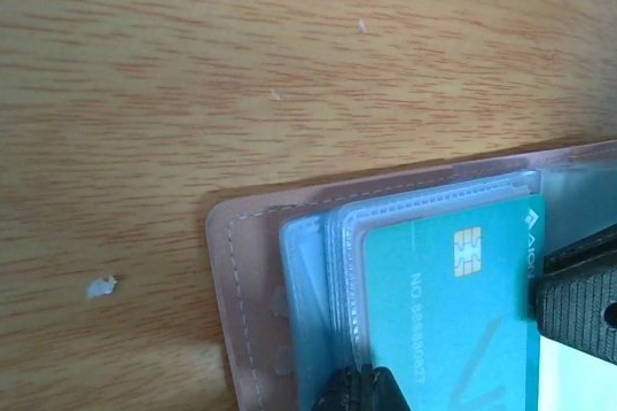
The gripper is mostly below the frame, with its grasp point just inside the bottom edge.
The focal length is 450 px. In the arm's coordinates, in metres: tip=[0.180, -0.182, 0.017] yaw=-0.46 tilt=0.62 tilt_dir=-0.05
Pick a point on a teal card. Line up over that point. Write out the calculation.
Teal card: at (451, 324)
Spot straight below the gripper: (333, 369)
Offset right in the picture ≈ 0.024 m
Offset up in the picture ≈ 0.011 m
Picture right, in the arm's axes = (cos(yaw), sin(yaw)) = (cos(-0.46), sin(-0.46)) = (0.896, -0.444)
Picture up, in the arm's axes = (-sin(yaw), cos(yaw)) = (0.444, 0.896)
Move = offset right * picture right + offset up * picture up = 0.024 * (0.896, -0.444) + 0.011 * (0.444, 0.896) = (0.026, -0.001) m
Target = tip + move = (0.180, -0.182) + (0.026, -0.001) = (0.206, -0.183) m
Distance to move = sqrt(0.026^2 + (-0.001)^2) = 0.026 m
Lined up before moving (within 0.02 m)? 0.026 >= 0.02, so no
